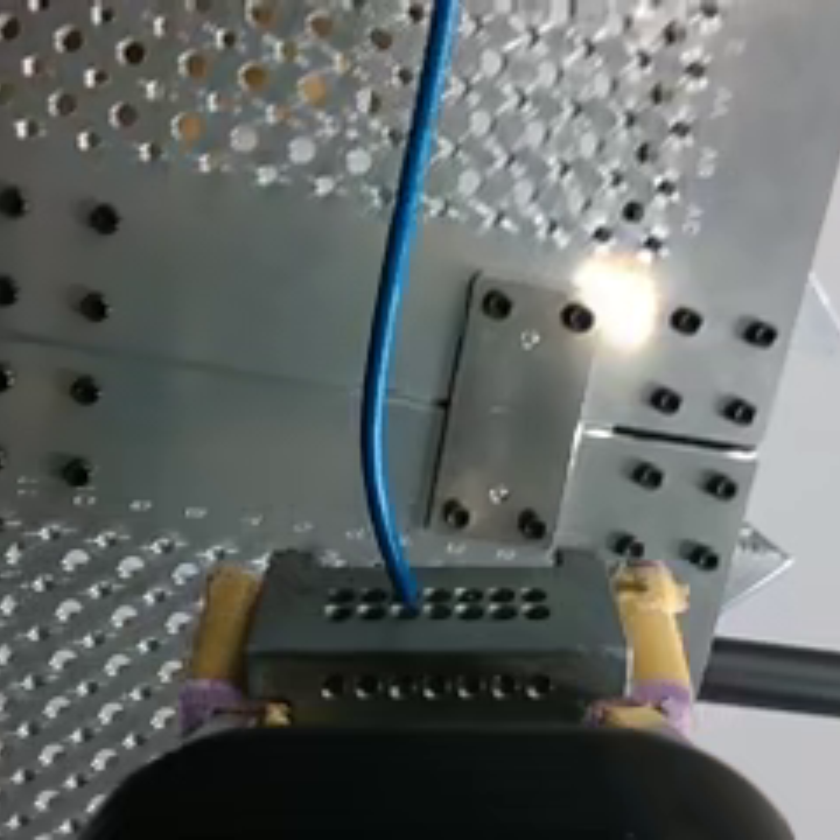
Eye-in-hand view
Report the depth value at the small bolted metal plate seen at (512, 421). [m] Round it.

0.39 metres.

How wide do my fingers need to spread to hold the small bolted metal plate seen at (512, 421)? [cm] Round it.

5 centimetres.

